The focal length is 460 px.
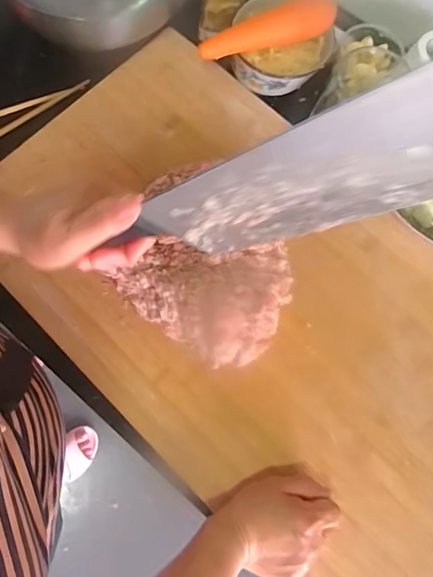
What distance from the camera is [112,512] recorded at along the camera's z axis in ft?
3.57

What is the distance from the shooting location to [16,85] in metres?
0.70

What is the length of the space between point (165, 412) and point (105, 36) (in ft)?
1.41

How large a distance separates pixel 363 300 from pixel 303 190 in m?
0.36

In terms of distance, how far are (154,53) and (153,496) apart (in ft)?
3.08

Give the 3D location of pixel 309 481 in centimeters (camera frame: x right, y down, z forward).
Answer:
(7.8, 18.5, 48.8)

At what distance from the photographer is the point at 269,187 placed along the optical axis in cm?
23.7

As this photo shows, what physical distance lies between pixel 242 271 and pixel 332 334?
0.12 metres

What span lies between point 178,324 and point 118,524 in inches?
30.69

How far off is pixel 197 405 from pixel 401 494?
219 mm

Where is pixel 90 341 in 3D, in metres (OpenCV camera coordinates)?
(-0.148, 0.058, 0.502)

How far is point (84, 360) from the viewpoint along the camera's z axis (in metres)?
0.50

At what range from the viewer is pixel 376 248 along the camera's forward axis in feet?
1.93

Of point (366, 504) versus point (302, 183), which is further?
point (366, 504)

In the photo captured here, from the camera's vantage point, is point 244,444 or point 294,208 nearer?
point 294,208

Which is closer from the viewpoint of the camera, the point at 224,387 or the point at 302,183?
the point at 302,183

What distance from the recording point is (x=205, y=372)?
1.669ft

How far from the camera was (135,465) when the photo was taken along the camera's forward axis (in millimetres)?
1148

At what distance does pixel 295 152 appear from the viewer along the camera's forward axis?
0.21m

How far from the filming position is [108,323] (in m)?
0.51

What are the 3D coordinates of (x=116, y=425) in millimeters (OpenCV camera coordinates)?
(-117, 148, 499)
